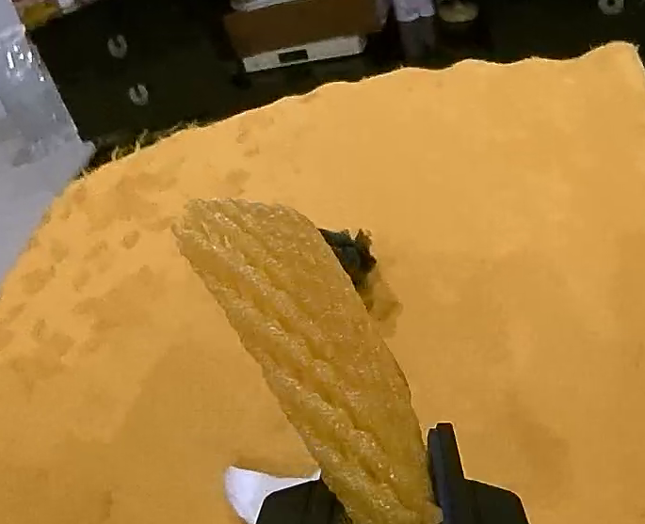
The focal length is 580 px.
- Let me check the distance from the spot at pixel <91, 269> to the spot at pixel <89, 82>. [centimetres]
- 112 centimetres
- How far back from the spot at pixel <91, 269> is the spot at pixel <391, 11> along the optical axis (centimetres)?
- 90 centimetres
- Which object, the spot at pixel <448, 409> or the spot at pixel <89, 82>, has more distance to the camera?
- the spot at pixel <89, 82>
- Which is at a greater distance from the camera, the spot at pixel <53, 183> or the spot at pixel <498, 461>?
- the spot at pixel <53, 183>
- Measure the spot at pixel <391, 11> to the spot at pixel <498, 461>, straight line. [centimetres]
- 130 centimetres
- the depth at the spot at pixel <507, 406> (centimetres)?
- 25 centimetres
